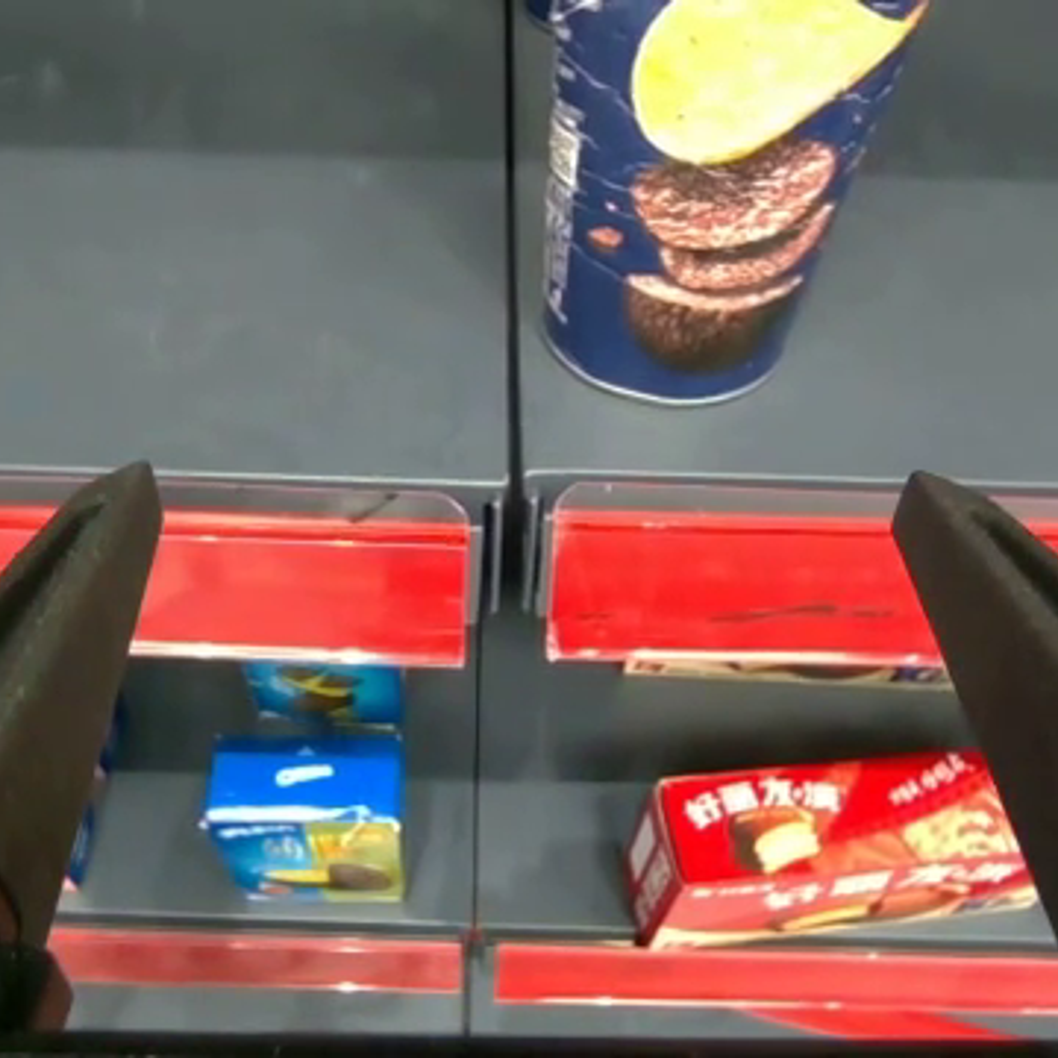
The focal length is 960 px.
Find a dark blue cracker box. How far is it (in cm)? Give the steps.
Location: (304, 812)
Edge pixels: (204, 822), (400, 817)
Apparent size = sqrt((400 - 204)^2 + (822 - 817)^2) = 196 px
Real size: about 9.7 cm
Depth = focal length * real size / apparent size = 960 * 9.7 / 196 = 47.5 cm
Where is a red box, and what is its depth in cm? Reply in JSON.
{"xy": [780, 850], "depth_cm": 49.2}
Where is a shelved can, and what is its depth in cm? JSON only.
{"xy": [721, 92], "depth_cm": 19.8}
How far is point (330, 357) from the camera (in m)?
0.266
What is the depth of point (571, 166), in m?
0.226
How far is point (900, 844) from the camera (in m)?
0.496
